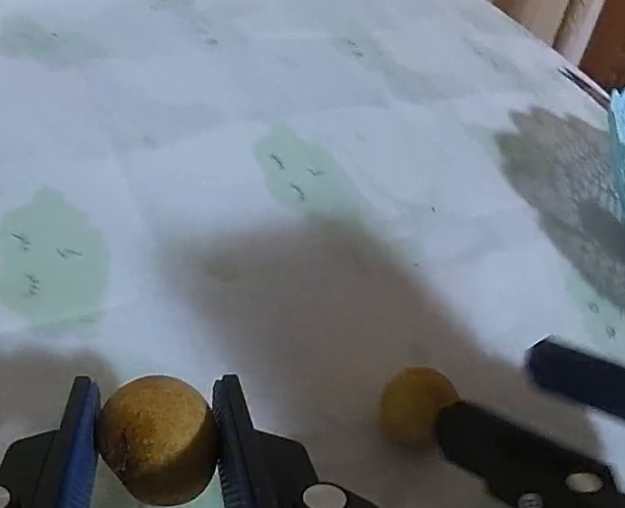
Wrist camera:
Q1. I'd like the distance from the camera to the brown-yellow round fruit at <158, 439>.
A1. 9.9 cm

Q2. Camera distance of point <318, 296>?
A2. 21.2 cm

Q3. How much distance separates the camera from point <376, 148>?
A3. 29.1 cm

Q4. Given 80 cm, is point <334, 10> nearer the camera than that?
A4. yes

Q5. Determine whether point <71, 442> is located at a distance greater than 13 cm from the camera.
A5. no

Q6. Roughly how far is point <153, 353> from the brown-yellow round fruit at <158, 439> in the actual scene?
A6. 8.0 cm

